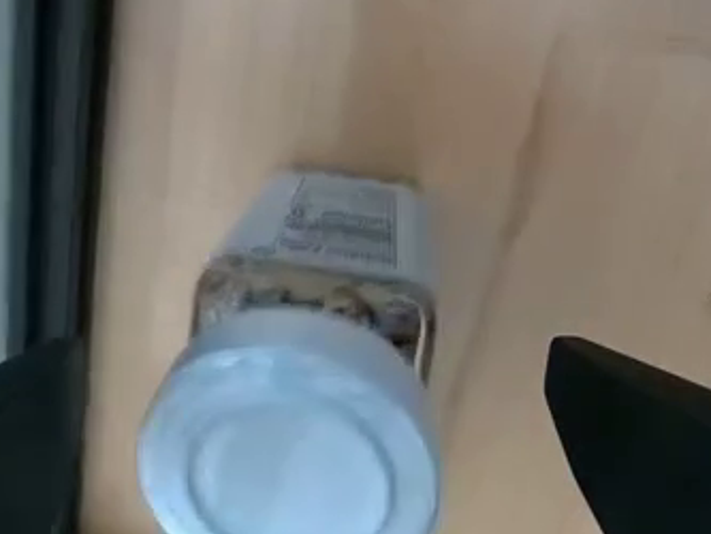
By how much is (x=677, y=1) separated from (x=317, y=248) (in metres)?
0.110

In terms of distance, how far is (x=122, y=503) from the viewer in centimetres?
23.3

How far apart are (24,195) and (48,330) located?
40 mm

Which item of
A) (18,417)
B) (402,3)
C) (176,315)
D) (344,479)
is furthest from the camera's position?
(176,315)

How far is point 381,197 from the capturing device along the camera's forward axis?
6.67 inches

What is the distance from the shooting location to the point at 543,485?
0.222m

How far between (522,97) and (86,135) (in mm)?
113

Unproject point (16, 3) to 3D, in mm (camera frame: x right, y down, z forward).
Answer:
(-83, -65, 158)

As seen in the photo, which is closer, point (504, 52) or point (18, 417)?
point (18, 417)

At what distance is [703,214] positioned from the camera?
189mm

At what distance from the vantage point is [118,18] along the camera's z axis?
175mm

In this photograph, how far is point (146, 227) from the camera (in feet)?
0.641

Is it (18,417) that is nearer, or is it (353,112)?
(18,417)

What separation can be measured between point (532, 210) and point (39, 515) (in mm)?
145

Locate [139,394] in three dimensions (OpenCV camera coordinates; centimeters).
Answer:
(-6.9, 4.1, 21.6)

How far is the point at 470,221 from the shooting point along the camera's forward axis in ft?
0.628

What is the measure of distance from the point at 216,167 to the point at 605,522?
130 millimetres

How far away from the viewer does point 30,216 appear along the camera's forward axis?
7.06 inches

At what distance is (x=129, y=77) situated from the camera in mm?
180

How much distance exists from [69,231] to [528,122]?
0.124m

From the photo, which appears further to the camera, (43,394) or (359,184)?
(359,184)

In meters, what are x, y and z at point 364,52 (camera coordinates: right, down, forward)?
(0.002, -0.055, 0.176)

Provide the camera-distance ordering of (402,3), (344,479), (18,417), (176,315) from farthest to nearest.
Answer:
1. (176,315)
2. (402,3)
3. (344,479)
4. (18,417)
